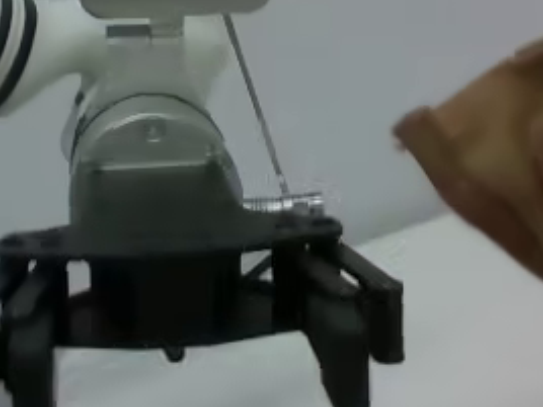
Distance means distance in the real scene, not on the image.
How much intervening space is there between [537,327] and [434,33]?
11.30 inches

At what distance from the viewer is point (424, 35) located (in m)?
0.869

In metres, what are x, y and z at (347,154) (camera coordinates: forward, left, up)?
(0.879, -0.054, 0.035)

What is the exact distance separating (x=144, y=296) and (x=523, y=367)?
273 mm

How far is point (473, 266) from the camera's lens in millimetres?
763

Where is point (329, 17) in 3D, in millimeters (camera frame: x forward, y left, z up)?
(857, -40, 130)

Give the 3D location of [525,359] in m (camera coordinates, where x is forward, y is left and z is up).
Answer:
(0.617, -0.122, -0.075)

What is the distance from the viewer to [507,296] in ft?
2.296

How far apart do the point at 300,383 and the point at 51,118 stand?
276mm

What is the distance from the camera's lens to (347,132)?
2.874 ft

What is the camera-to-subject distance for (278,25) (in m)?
0.853

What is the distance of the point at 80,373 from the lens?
79.2 cm

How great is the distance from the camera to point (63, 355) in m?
0.835

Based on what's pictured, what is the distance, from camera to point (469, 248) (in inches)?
31.23

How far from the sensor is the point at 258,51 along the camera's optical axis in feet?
2.805

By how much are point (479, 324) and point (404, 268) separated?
128 mm

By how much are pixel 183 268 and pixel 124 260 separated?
0.020 m
